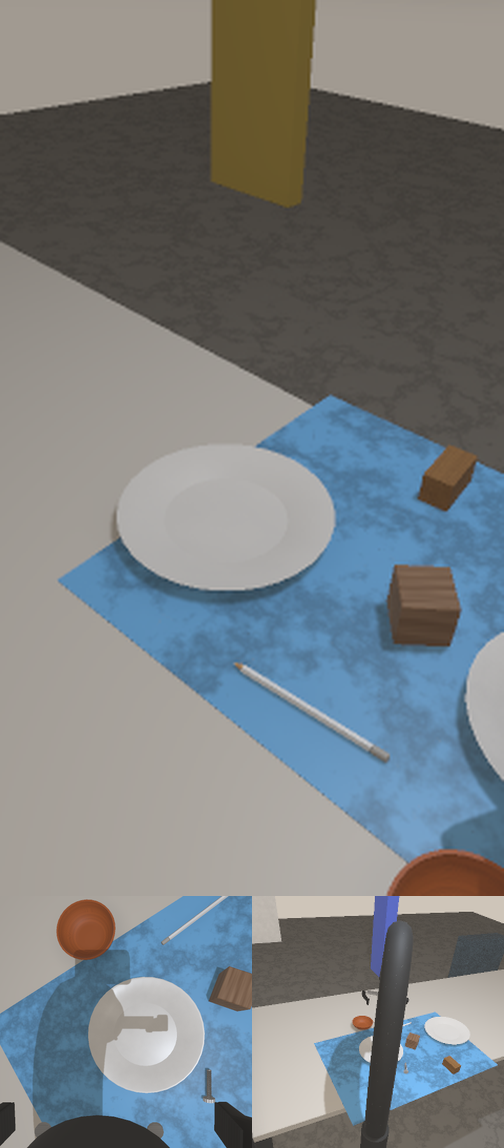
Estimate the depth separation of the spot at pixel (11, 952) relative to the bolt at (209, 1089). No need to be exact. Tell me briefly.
6 cm, approximately.
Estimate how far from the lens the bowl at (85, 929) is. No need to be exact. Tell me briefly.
Estimated at 40 cm.
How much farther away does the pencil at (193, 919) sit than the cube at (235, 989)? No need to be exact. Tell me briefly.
The pencil at (193, 919) is 5 cm farther back.
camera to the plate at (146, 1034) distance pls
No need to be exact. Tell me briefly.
38 cm or so.
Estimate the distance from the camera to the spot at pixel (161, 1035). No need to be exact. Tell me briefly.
I'd estimate 38 cm.
